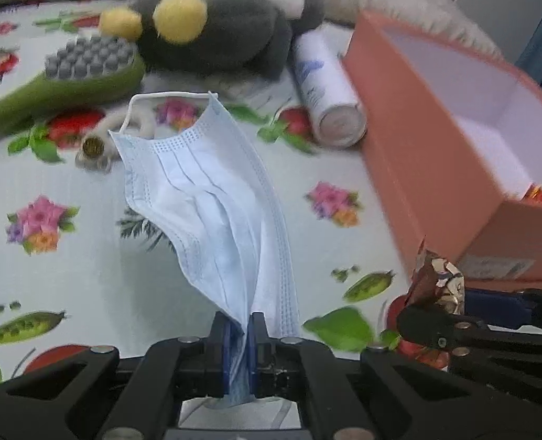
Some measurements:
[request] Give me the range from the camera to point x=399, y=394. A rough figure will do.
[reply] That's 7 cm.
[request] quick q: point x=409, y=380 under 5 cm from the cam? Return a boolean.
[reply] False
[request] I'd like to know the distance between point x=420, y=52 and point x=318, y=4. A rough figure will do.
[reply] Roughly 16 cm.
